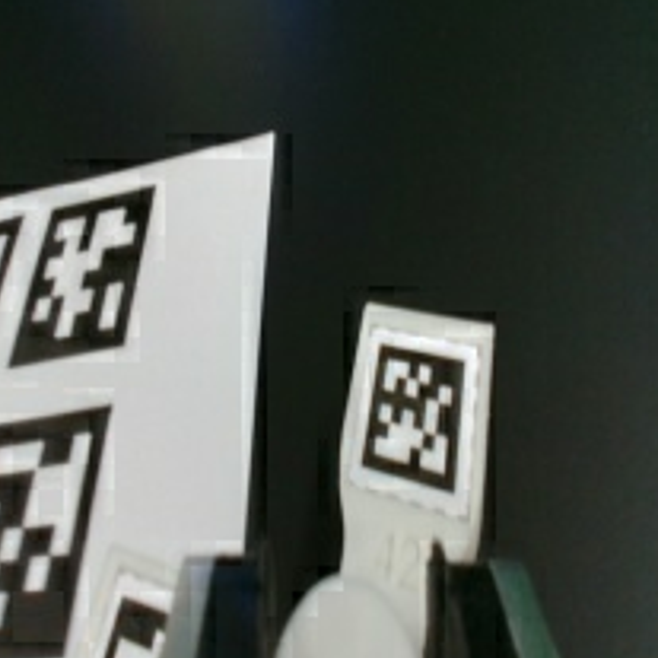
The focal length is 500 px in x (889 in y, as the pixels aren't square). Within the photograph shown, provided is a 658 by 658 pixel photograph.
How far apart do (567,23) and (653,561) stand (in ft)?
0.407

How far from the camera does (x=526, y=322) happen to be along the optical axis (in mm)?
149

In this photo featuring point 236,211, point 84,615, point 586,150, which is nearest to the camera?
point 84,615

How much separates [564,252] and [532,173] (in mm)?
22

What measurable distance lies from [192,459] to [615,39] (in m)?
0.171

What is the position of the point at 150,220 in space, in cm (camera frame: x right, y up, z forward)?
(-7.1, 2.4, 20.0)

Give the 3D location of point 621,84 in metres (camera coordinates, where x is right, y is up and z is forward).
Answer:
(0.102, 0.048, 0.177)

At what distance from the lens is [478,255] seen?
161 mm

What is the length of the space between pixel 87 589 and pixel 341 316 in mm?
88

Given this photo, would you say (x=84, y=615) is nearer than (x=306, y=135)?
Yes

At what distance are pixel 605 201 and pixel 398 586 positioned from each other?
11.0 cm

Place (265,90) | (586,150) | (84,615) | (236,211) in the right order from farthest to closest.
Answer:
(265,90), (236,211), (586,150), (84,615)

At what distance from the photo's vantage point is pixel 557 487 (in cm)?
12.9

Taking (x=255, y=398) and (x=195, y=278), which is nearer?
(x=255, y=398)

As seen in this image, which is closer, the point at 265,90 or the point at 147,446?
the point at 147,446

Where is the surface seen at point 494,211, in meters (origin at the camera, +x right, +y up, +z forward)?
(0.055, 0.022, 0.167)

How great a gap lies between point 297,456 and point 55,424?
0.087 metres

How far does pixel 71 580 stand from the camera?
0.482 feet

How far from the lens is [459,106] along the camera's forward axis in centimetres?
18.9

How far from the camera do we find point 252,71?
225 millimetres

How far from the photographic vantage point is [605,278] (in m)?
0.149

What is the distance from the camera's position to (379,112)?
19.7 centimetres

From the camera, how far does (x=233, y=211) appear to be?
19.2 cm
